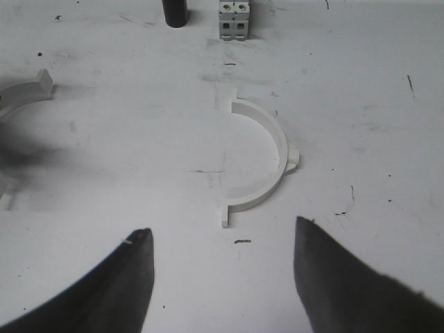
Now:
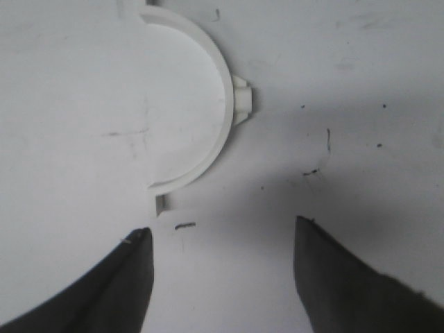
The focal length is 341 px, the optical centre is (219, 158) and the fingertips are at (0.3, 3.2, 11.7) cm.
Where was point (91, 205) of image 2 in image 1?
[174, 217]
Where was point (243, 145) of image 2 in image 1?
[290, 189]
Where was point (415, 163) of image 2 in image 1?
[419, 216]
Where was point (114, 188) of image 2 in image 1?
[193, 206]
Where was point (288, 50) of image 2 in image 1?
[321, 136]
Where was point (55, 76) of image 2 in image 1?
[166, 133]
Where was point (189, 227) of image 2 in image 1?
[245, 243]
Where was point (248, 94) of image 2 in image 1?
[297, 151]
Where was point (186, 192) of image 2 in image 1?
[247, 216]
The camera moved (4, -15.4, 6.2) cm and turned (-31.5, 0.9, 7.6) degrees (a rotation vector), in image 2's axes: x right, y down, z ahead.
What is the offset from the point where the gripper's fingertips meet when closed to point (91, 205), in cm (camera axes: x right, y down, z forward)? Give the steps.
Same point in image 1: (174, 217)
Lens distortion: small
Corrected for the turn = (174, 217) rotated by (31.5, -0.9, -7.6) degrees = (161, 29)
Shift in y = 29 - 205 = -176 px
Pixels from centre = 29 - 158 = -129 px
Depth = (focal length * move down - pixels from centre * move ahead) / shift = (341 * (-15.4) - (-129) * 6.2) / (-176) = (-5251.4 - (-799.8)) / (-176) = -4451.6 / (-176) = 25.3 cm
Right of the camera = (x - centre x) * depth / focal length = (91 - 219) * 25.3 / 341 = -9.5 cm
Down from the camera = (y - centre y) * depth / focal length = (205 - 158) * 25.3 / 341 = 3.5 cm
Offset = (right, down, depth) - fingertips = (-9.5, 3.5, 25.3) - (0.3, 3.2, 11.7) = (-9.8, 0.3, 13.6) cm
Between the fingers? no
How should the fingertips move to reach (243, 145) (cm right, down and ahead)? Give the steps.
Same point in image 1: (290, 189)
Lens distortion: small
Corrected for the turn = (290, 189) rotated by (31.5, -0.9, -7.6) degrees = (283, -21)
Shift in y = -21 - 145 = -166 px
Pixels from centre = -21 - 158 = -179 px
Depth = (focal length * move down - pixels from centre * move ahead) / shift = (341 * (-15.4) - (-179) * 6.2) / (-166) = (-5251.4 - (-1109.8)) / (-166) = -4141.6 / (-166) = 24.9 cm
Right of the camera = (x - centre x) * depth / focal length = (243 - 219) * 24.9 / 341 = 1.8 cm
Down from the camera = (y - centre y) * depth / focal length = (145 - 158) * 24.9 / 341 = -0.9 cm
Offset = (right, down, depth) - fingertips = (1.8, -0.9, 24.9) - (0.3, 3.2, 11.7) = (1.5, -4.1, 13.2) cm
Between the fingers? no
